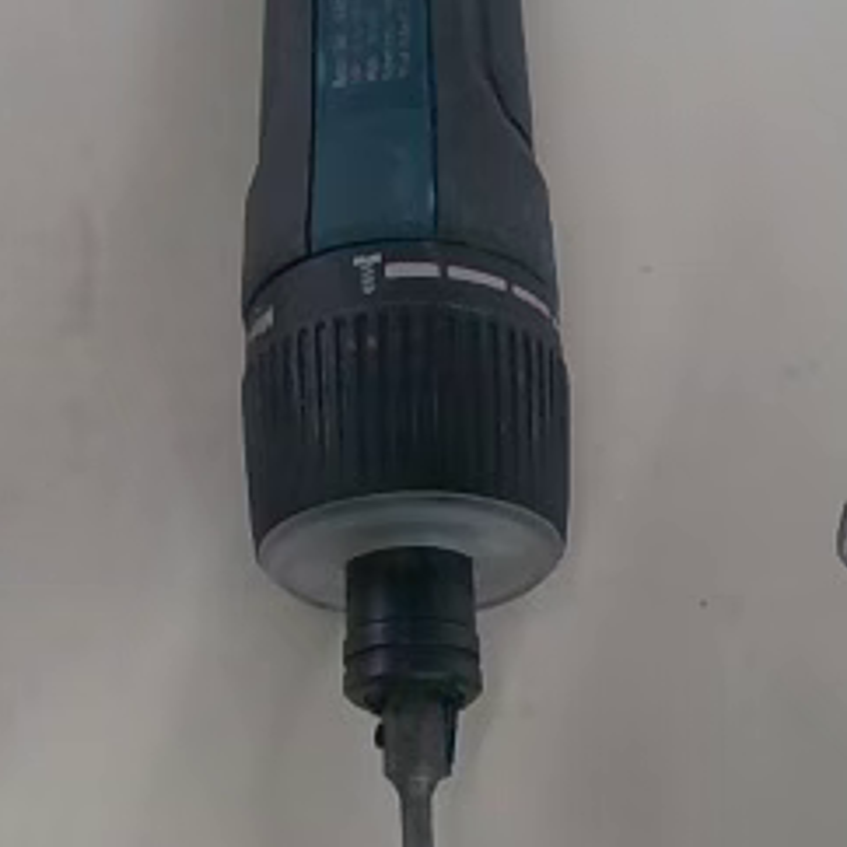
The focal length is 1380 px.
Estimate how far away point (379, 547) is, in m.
0.150
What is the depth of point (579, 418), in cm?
18.0
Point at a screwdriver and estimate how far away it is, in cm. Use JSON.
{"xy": [400, 274], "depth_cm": 15.3}
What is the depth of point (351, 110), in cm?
16.6
